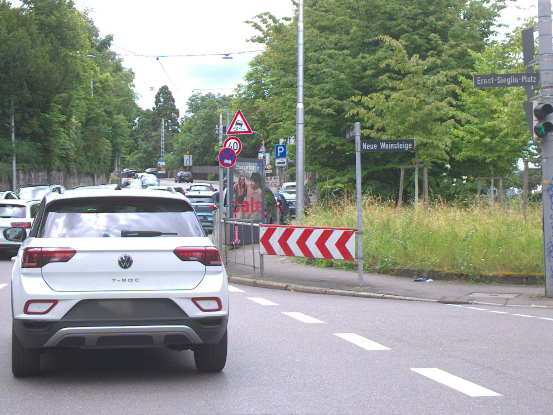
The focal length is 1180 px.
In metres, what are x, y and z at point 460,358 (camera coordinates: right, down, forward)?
(1.73, 1.41, 11.20)

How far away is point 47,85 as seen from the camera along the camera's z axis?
2563 inches

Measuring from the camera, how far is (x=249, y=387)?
30.4ft

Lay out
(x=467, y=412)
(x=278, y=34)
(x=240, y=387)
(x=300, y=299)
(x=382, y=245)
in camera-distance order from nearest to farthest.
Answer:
(x=467, y=412)
(x=240, y=387)
(x=300, y=299)
(x=382, y=245)
(x=278, y=34)

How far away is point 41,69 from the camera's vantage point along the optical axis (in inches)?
2504

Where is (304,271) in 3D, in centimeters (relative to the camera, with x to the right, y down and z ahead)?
(53, 119, 2230)

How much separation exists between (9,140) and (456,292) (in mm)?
43958

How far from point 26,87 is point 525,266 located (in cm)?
4473

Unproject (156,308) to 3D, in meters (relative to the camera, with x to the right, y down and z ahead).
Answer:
(-0.88, 0.74, 8.73)

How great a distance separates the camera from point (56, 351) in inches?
343

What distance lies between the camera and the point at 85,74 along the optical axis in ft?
238

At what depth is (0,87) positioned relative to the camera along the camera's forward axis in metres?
57.4

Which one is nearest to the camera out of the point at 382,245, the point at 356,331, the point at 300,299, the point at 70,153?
the point at 356,331

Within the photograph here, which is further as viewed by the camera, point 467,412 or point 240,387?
point 240,387

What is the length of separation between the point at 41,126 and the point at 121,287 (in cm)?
5846

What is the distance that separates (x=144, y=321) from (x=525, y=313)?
29.7 feet

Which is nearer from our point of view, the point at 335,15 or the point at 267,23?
the point at 335,15

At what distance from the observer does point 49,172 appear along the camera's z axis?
68478mm

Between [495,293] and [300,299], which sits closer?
[300,299]

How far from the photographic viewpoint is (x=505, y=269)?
21163mm

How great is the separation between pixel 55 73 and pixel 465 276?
46809 mm

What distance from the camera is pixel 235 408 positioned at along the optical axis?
28.0 ft

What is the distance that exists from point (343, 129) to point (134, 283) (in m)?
30.7
